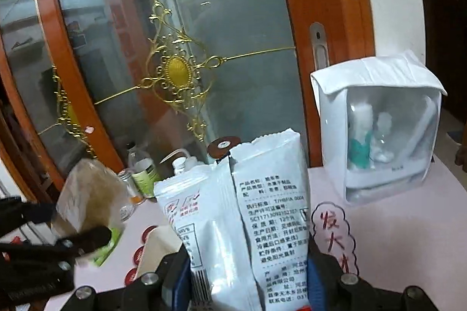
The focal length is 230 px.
* **the white snack bag at (270, 167)_width:** 3 cm
* **depth of the white snack bag at (270, 167):** 11 cm
